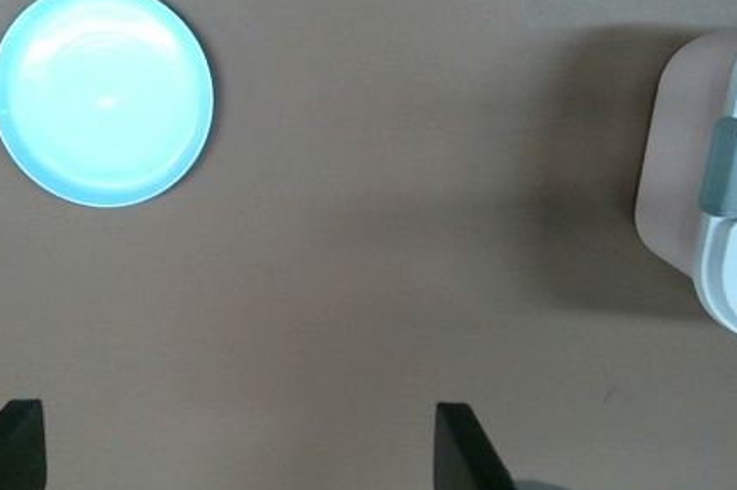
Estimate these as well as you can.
hand lateral shift for the blue plate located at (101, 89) = 14.3 cm to the left.
the blue plate depth estimate = 56.3 cm.
Vertical TCP aim correction toward the blue plate (wrist cam) = Up.
